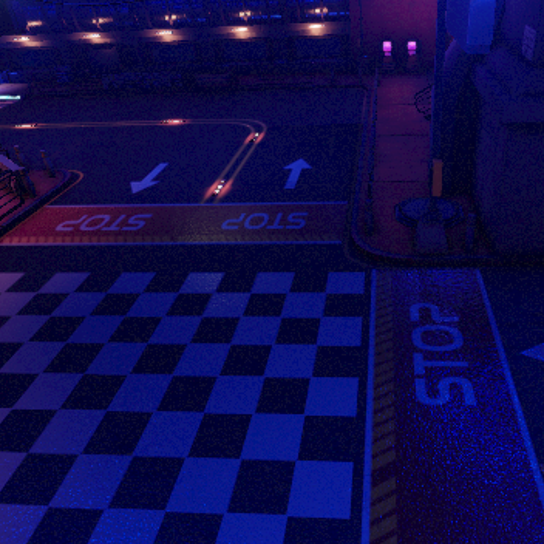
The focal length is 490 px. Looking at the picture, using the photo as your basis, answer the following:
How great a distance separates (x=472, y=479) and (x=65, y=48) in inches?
1509

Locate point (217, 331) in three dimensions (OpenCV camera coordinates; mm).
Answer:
(-1113, 1273, 11193)

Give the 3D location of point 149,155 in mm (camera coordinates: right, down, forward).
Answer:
(-5061, -5030, 21904)

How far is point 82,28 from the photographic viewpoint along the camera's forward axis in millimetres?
35355

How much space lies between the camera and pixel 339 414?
28.7 feet

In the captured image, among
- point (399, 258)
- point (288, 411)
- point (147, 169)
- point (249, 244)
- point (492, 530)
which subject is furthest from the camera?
point (147, 169)

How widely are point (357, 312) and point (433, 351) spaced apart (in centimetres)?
201

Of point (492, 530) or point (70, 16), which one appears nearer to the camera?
point (492, 530)

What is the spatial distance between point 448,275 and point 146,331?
719cm

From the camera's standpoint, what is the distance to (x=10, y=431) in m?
9.67

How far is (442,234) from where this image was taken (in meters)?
12.0

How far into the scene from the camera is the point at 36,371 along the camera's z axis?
10947mm

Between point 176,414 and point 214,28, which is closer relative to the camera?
point 176,414

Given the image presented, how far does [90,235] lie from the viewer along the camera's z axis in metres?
16.0

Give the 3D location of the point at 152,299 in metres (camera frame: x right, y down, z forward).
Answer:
(-2.79, 0.62, 12.61)

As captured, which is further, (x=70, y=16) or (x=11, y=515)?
(x=70, y=16)

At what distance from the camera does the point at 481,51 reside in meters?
5.80

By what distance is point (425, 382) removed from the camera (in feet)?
29.6

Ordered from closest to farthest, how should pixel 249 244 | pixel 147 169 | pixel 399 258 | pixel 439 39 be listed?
1. pixel 439 39
2. pixel 399 258
3. pixel 249 244
4. pixel 147 169

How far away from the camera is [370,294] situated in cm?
1154

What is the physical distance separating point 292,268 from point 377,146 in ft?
29.7

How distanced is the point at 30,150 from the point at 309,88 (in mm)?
15403

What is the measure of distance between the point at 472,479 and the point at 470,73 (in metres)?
11.0
